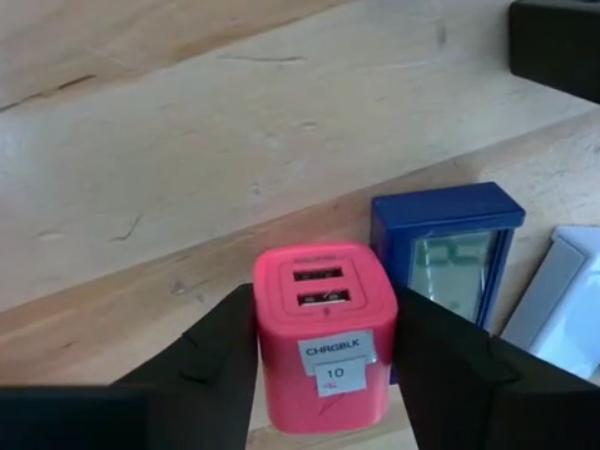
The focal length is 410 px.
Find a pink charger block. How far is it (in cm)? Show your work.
Pixel: (325, 336)
Edge pixels: (259, 345), (393, 330)
Size in the image = √((393 − 259)² + (345 − 330)²) = 135 px
True size ≈ 2.8 cm
Distance = focal length × true size / size in the image = 410 × 2.8 / 135 = 8.5 cm
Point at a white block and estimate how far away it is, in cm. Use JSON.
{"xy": [589, 290], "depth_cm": 11.4}
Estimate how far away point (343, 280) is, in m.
0.092
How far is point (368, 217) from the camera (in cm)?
10.4
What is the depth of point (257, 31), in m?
0.076
